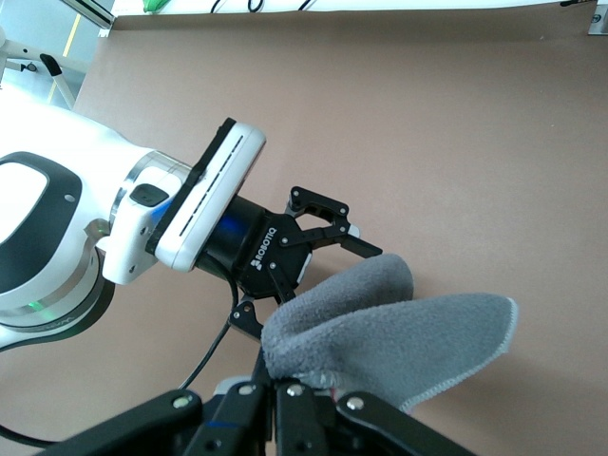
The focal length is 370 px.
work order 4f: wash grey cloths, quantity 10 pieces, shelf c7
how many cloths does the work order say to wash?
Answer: 10 pieces
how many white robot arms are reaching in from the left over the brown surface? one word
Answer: one
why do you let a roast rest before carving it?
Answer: so it keeps its juices
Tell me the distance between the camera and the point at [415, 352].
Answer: 15.9 centimeters
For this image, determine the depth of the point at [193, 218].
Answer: 29.3 centimeters
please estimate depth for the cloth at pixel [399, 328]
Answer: 15.8 centimeters
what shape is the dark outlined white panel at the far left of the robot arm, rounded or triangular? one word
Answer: rounded
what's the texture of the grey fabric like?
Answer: soft and fuzzy
